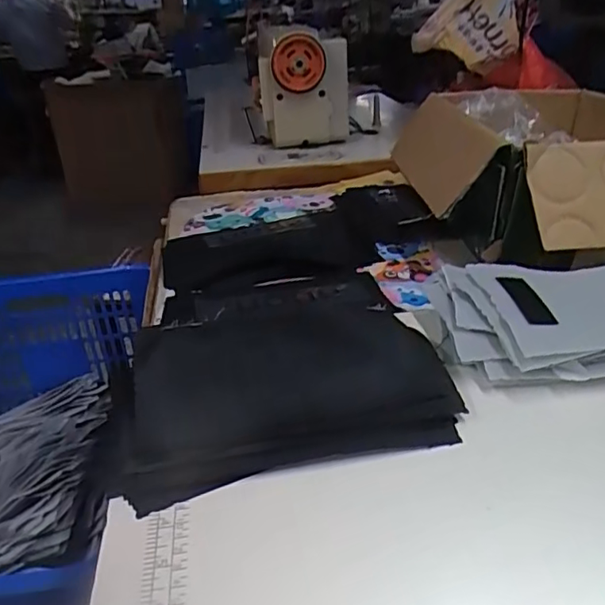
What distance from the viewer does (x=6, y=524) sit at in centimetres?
71.4

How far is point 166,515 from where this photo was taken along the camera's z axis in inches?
12.84

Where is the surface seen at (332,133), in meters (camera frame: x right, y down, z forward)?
(0.060, -0.339, 1.145)

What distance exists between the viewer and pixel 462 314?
442mm

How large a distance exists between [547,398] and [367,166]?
0.66 meters

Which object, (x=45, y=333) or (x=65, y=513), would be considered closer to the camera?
(x=65, y=513)

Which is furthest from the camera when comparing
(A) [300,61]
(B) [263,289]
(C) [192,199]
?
(A) [300,61]

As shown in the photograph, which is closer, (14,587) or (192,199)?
(14,587)

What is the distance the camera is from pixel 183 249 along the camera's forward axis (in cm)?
70.0

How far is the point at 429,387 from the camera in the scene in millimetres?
400

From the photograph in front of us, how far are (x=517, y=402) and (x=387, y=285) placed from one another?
0.26 metres

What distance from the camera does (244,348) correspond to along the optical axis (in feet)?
1.38

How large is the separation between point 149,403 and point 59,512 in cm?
45.3

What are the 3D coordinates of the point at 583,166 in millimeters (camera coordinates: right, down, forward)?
(276, -134, 559)

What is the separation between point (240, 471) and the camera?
350mm

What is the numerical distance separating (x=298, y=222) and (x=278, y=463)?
40.1 centimetres

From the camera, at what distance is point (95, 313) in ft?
3.24

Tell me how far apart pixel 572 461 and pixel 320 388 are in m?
0.17

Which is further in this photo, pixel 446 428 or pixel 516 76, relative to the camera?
pixel 516 76

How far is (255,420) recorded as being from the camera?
0.38m

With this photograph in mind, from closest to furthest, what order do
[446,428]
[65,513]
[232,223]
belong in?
[446,428], [65,513], [232,223]

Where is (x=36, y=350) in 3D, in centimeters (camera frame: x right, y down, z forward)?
(-47.8, 8.6, 102.4)

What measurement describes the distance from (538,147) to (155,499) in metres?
0.47
